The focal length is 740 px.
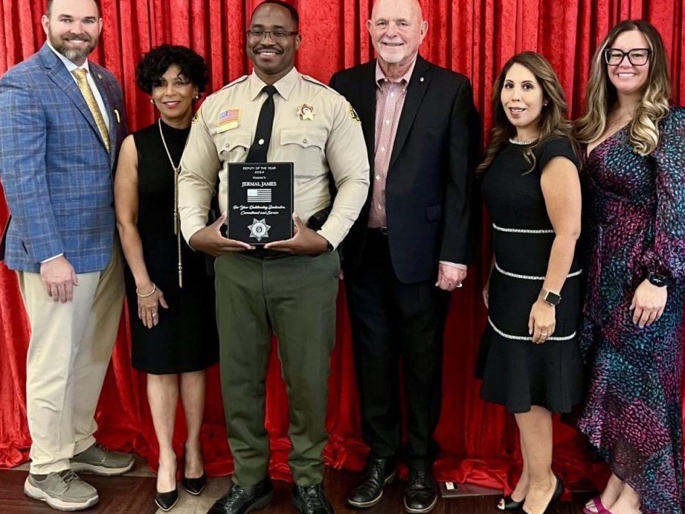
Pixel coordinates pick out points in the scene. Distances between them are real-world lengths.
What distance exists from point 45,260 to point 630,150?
189 centimetres

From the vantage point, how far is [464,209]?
2.46 m

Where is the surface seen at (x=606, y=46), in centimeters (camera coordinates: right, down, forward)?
(82, -66, 229)

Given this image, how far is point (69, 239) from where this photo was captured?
2.56 m

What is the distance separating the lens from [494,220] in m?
2.40

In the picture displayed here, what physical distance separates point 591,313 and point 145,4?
6.59ft

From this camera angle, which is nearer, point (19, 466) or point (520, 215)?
point (520, 215)

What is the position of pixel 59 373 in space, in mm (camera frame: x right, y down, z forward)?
(-993, 408, 2654)

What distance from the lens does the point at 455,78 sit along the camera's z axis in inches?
97.7

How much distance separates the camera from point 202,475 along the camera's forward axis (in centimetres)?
277

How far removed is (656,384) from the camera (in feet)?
7.53

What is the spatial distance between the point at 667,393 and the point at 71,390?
2.06 metres

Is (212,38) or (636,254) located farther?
(212,38)

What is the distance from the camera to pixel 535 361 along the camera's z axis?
2.35 meters

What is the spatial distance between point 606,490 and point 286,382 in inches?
45.8

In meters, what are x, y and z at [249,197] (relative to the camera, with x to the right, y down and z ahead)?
(-0.27, -0.17, 2.19)

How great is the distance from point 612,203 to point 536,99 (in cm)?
40

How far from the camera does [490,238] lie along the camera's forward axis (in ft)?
9.33

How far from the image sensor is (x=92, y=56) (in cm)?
299

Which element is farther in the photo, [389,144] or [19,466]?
[19,466]

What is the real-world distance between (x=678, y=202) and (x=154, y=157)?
165 centimetres
